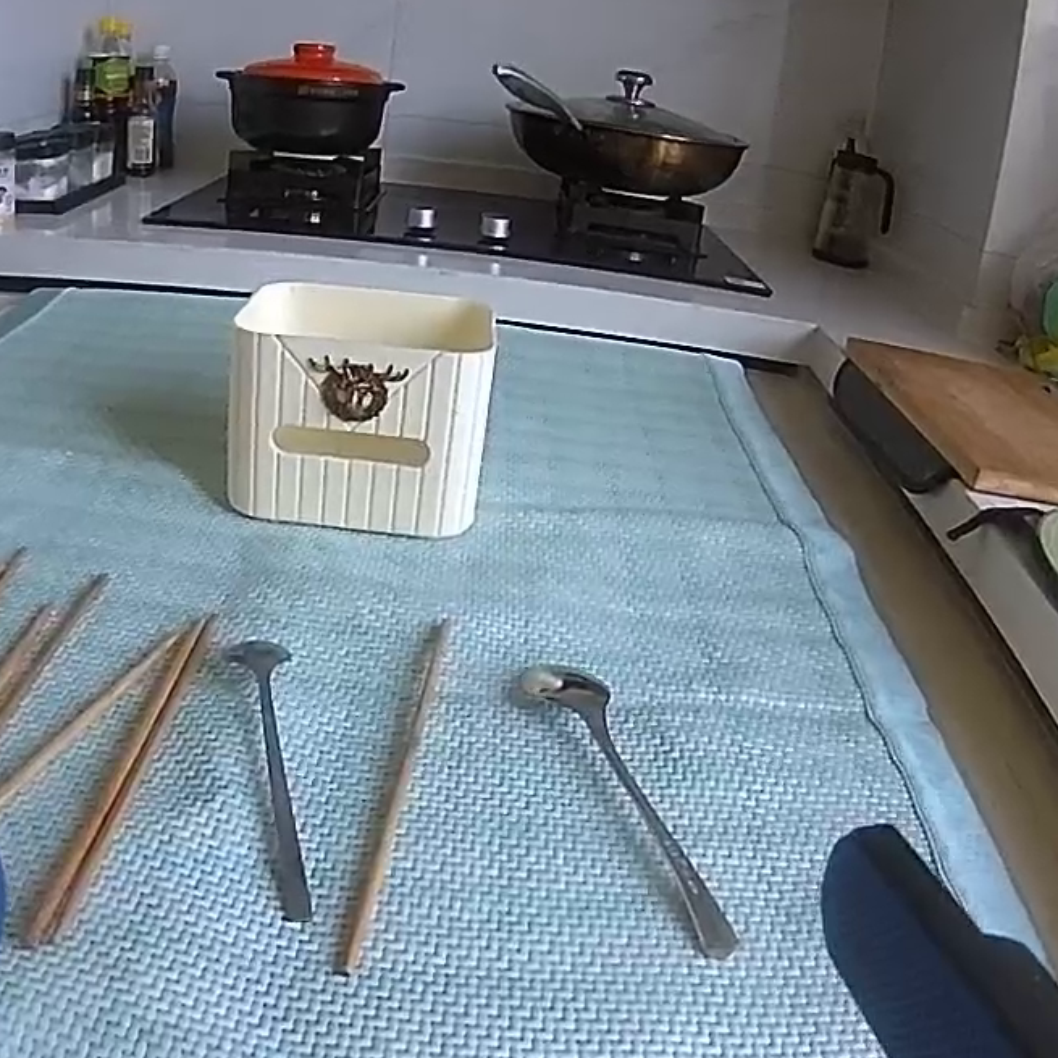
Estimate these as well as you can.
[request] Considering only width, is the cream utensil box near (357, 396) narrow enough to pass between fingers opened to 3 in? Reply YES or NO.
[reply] NO.
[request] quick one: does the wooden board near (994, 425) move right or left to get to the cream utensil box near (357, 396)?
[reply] Left.
